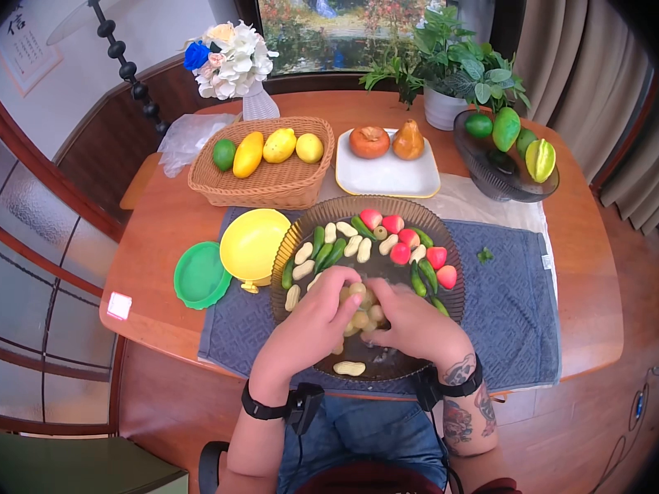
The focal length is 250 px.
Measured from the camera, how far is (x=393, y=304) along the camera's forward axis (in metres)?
0.296

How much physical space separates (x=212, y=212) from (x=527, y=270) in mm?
657

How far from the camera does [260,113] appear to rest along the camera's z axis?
0.584 meters

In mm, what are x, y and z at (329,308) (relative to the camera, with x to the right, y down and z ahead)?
(1, 67, 269)

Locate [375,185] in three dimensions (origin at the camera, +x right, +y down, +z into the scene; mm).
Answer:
(90, -122, 483)

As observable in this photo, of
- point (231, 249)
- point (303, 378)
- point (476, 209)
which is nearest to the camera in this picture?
point (303, 378)

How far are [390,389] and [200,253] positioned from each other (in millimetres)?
421

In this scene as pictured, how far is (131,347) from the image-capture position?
99.9cm

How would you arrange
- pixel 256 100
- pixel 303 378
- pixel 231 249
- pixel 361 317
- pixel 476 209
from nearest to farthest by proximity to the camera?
pixel 361 317
pixel 303 378
pixel 231 249
pixel 476 209
pixel 256 100

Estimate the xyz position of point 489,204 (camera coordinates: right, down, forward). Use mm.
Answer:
(340, -92, 454)

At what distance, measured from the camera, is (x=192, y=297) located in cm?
41.1

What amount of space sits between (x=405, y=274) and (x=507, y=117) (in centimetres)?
43.6

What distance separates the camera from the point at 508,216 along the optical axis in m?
0.434

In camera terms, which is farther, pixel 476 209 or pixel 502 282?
pixel 476 209

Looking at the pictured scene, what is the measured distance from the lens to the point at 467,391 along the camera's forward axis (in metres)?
0.227

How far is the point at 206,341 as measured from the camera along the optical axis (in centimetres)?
38.1

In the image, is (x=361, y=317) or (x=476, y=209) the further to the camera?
(x=476, y=209)

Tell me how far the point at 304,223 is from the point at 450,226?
0.273m

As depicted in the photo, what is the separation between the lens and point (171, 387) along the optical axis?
0.974 meters

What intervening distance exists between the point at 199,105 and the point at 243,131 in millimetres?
687

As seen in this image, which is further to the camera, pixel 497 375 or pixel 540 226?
pixel 540 226

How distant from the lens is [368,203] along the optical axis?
39.2 cm

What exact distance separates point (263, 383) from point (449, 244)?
0.995ft
